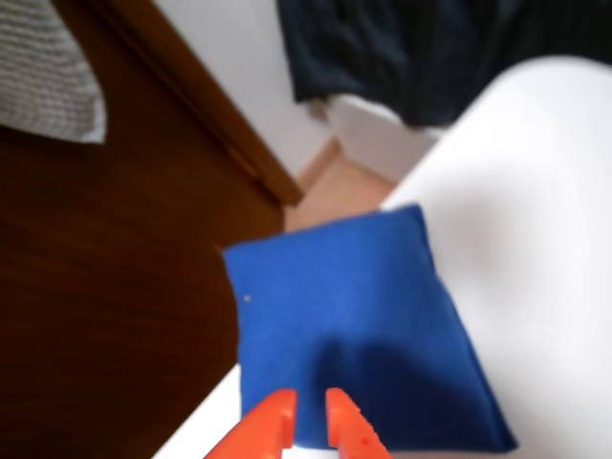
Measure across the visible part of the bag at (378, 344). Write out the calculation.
Real span ~ 9.3 cm
Endpoints: (241, 372), (463, 327)
Span in pixels = sqrt((463 - 241)**2 + (372 - 327)**2) = 227 px
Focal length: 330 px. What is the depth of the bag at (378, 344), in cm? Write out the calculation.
Distance from the camera = focal length * real span / span in pixels = 330 * 9.3 / 227 = 13.5 cm
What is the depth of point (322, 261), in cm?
15.1
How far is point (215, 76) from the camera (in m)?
0.559
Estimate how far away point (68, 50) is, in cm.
32.6
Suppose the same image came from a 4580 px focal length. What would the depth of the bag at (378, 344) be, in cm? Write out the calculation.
Distance from the camera = focal length * real span / span in pixels = 4580 * 9.3 / 227 = 187.6 cm
